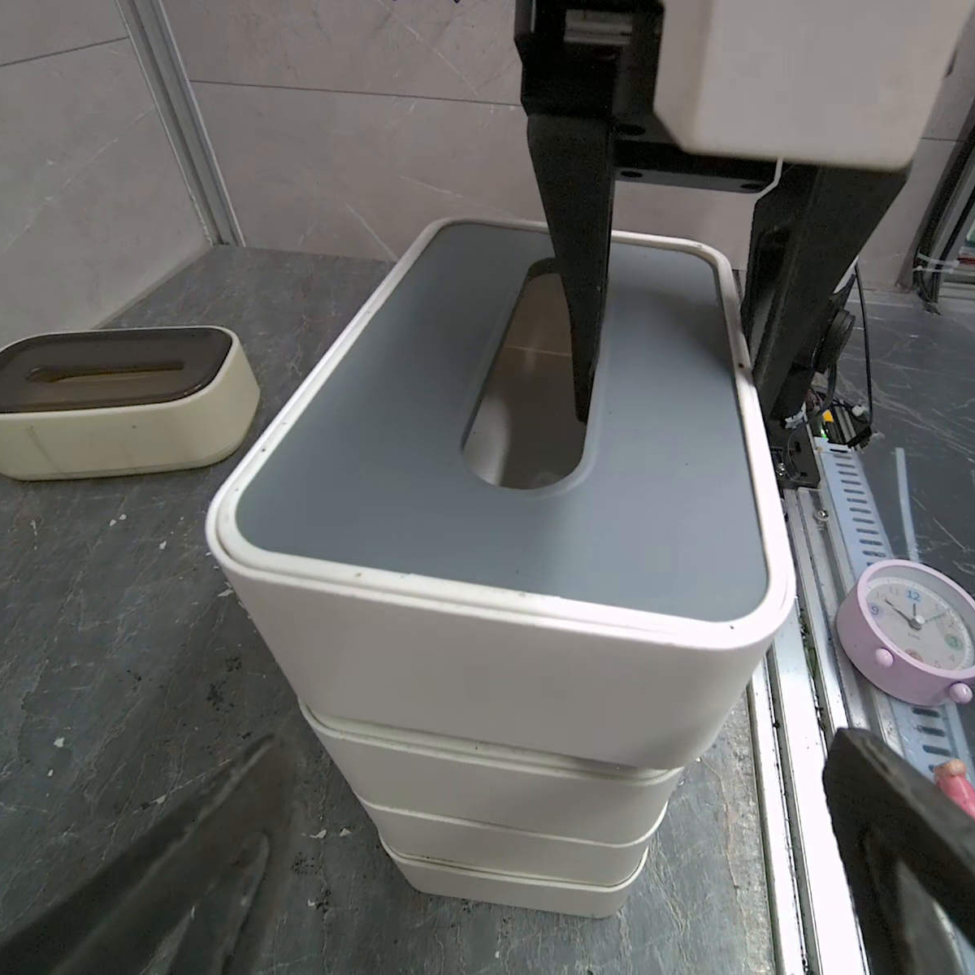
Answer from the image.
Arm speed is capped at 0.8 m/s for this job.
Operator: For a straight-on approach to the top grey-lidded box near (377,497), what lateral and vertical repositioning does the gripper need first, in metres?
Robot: Left by 0.040 meters; up by 0.031 meters
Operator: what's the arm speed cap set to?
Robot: 0.8 m/s
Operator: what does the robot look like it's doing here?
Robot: It seems to be stacking or unstacking white boxes, with another gripper holding the top one.
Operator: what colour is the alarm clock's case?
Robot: Light pinkish purple
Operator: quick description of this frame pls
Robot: A stack of white boxes with a grey slotted lid on top stands on a dark grey marbled surface, with a black gripper at the top box, a cream box with a brown lid to the left and an alarm clock to the right.
